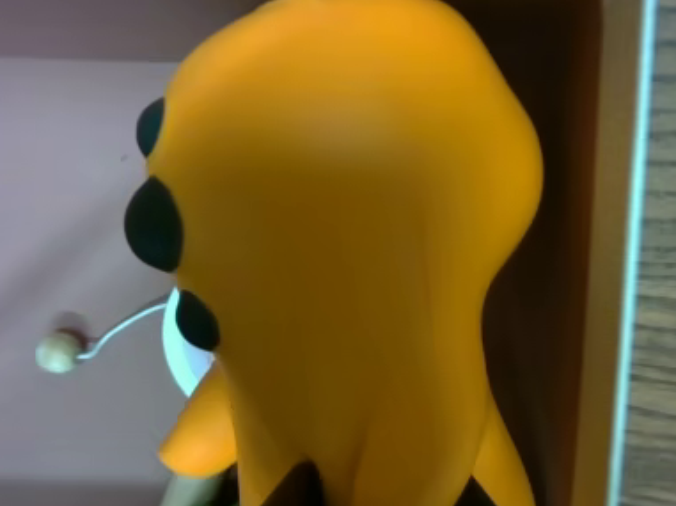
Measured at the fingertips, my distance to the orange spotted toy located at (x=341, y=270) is 4.2 centimeters.
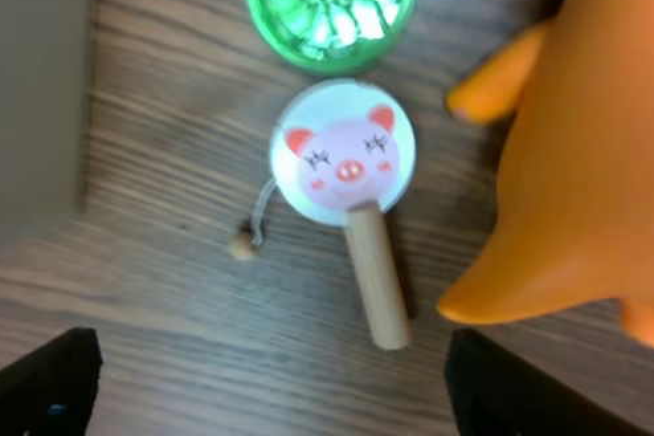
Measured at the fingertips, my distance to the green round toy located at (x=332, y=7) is 9.9 centimeters.
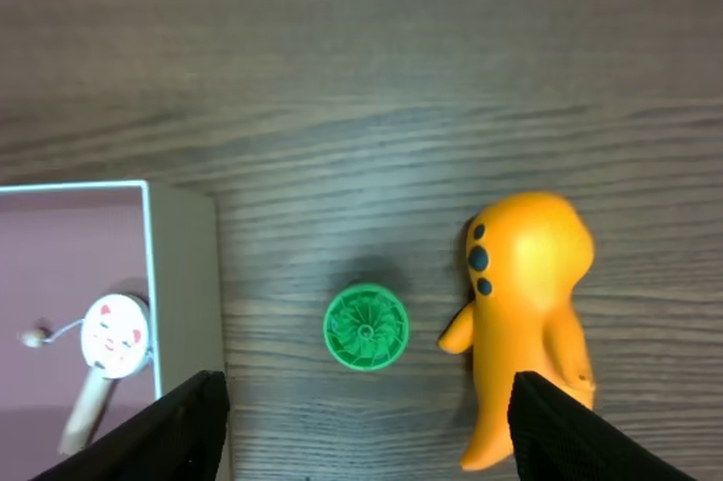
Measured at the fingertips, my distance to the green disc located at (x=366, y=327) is 16.2 centimeters.
